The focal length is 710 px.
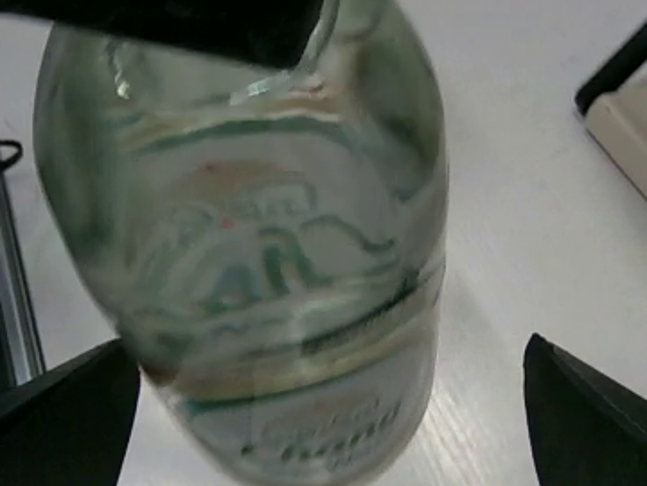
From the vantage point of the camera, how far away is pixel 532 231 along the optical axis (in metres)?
0.468

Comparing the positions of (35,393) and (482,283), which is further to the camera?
(482,283)

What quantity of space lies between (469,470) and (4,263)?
1.127 ft

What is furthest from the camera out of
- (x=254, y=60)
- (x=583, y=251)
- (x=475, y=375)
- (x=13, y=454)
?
(x=583, y=251)

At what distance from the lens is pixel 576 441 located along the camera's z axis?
109mm

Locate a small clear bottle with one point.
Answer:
(266, 254)

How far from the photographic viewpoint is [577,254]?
455 mm

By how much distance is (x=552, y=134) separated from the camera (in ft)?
1.656

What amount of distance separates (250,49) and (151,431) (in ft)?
1.298

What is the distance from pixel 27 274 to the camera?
50.2cm

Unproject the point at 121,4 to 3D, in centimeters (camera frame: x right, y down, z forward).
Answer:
(-2.0, -2.3, 7.0)

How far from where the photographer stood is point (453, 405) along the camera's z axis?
417 millimetres

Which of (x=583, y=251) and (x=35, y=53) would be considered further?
(x=35, y=53)

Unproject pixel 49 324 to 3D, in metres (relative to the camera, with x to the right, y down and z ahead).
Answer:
(-0.184, 0.055, 0.479)

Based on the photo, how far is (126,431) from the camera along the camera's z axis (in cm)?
14.3

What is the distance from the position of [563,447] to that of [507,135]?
418mm

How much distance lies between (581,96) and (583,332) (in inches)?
6.89

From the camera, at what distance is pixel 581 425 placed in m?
0.106
